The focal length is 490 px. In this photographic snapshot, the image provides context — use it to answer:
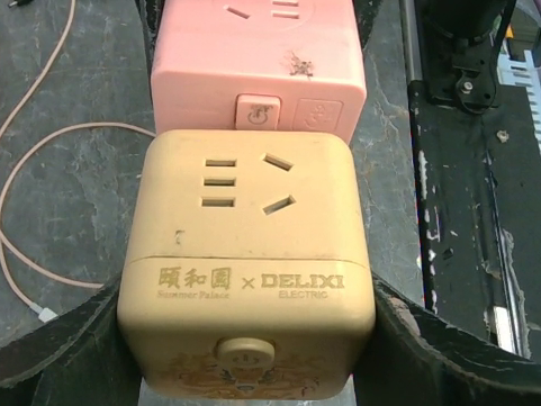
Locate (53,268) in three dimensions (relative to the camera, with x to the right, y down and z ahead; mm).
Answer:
(-154, 46, 337)

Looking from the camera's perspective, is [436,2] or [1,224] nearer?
[1,224]

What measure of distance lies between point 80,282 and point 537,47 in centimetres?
48.4

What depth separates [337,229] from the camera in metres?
0.11

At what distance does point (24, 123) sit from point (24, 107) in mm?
15

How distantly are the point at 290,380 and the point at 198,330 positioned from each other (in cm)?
3.1

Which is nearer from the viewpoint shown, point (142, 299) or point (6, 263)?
point (142, 299)

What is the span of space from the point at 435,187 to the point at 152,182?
339mm

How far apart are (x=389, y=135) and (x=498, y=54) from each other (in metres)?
0.16

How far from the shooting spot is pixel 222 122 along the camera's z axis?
133 millimetres

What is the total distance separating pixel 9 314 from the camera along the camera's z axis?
0.32 meters

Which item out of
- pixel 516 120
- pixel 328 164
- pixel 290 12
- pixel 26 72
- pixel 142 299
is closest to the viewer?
pixel 142 299

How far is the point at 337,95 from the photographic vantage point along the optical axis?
0.421ft

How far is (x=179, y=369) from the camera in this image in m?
0.11

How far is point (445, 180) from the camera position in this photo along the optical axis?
0.41 meters

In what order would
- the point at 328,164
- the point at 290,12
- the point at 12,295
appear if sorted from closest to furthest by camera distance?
the point at 328,164 < the point at 290,12 < the point at 12,295

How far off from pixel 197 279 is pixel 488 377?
2.24 inches

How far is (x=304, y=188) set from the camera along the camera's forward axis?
0.376 ft

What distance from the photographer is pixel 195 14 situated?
0.437ft

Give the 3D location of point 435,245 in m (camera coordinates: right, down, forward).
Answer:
(0.130, 0.034, 0.387)

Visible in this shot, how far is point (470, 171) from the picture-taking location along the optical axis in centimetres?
42.1

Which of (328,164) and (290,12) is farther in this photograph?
(290,12)

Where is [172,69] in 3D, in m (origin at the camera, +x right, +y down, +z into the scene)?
(-0.024, -0.033, 0.120)
